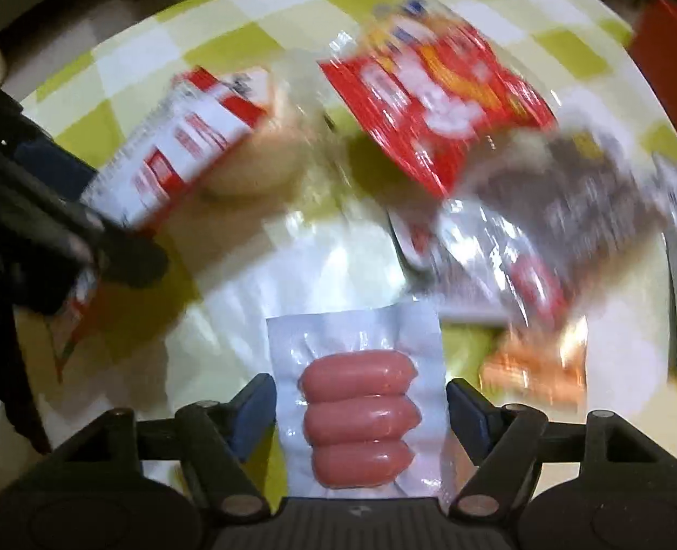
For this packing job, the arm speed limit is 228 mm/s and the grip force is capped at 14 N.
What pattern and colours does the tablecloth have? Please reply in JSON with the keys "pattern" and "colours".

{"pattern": "checkered", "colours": ["yellow-green", "white"]}

Depth reading at the slippery sausage pack located at x=358, y=402, in mm?

~128 millimetres.

What's the camera's distance to the point at x=260, y=211, in mm?

~182 millimetres.

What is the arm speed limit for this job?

The arm speed limit is 228 mm/s.

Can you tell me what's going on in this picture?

A black gripper is positioned around a clear pack of three pink sausages on a table, with several other packaged foods lying nearby and another dark mechanical part holding a red and white packet at the left.

